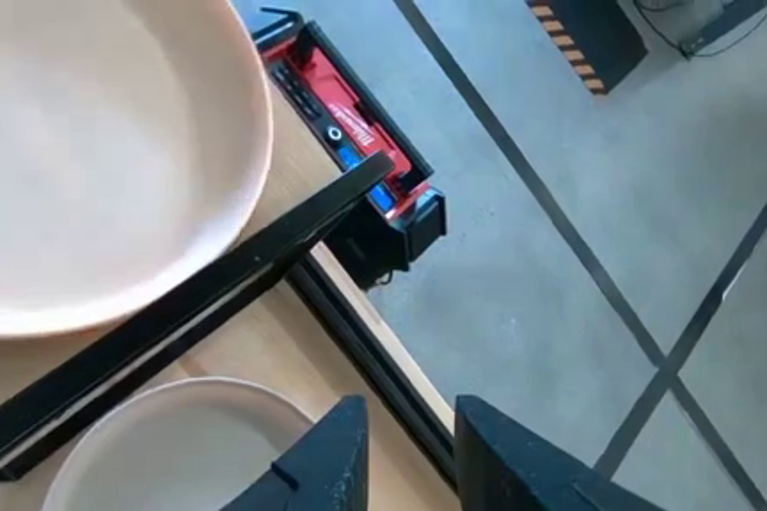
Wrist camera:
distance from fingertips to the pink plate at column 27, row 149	197 millimeters
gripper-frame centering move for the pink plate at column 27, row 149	140 millimeters left / 40 millimeters up
